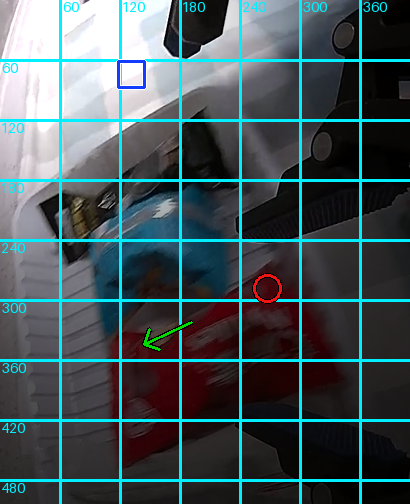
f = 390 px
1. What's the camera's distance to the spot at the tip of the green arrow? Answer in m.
about 0.179 m
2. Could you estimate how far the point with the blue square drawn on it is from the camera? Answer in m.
about 0.364 m
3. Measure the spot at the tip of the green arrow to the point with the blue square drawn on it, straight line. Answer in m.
about 0.294 m
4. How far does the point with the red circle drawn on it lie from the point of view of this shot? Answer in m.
about 0.181 m
